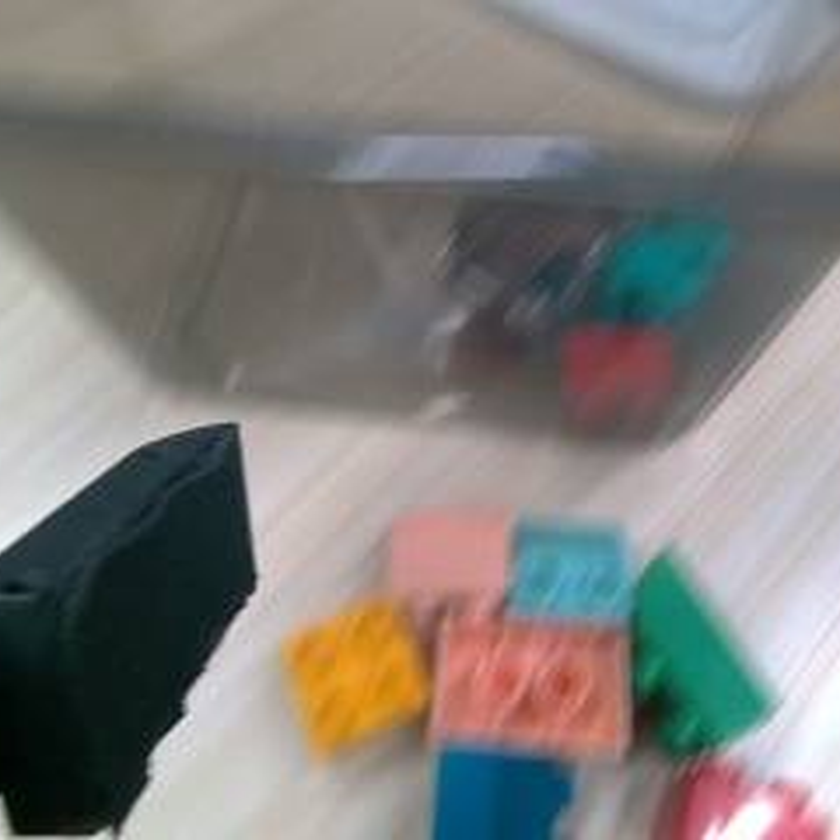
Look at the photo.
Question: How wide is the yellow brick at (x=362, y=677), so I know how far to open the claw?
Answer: 0.031 m

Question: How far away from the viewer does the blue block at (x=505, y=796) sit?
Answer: 0.173 m

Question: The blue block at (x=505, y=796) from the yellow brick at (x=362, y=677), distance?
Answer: 0.047 m

